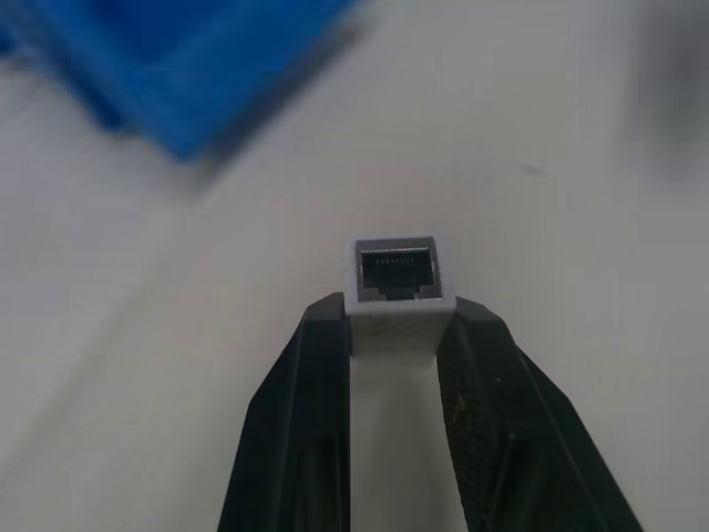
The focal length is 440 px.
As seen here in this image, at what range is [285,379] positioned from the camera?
68mm

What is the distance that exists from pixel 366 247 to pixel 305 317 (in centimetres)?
1.9

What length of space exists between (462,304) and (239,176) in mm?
115

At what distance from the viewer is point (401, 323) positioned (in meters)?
0.087

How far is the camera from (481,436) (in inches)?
2.59

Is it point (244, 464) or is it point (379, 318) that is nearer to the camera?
point (244, 464)

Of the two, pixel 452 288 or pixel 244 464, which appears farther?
pixel 452 288

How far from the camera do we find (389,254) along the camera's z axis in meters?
0.088

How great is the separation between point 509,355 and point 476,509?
0.081 ft

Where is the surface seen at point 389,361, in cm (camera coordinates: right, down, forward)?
(0.8, 2.2, 10.0)

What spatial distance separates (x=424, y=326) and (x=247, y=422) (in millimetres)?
40

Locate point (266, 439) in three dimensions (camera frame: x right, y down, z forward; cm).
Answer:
(-1.2, 2.4, 6.0)

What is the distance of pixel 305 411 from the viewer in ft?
0.206

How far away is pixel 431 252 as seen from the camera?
3.48 inches

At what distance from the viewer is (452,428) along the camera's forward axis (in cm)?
8.3

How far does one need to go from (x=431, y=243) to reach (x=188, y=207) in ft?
0.358

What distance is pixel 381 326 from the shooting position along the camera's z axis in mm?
87

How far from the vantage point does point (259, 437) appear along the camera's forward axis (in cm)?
6.0

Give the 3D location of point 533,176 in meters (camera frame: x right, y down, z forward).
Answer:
(0.067, -0.034, 0.163)

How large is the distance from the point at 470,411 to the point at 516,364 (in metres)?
0.011
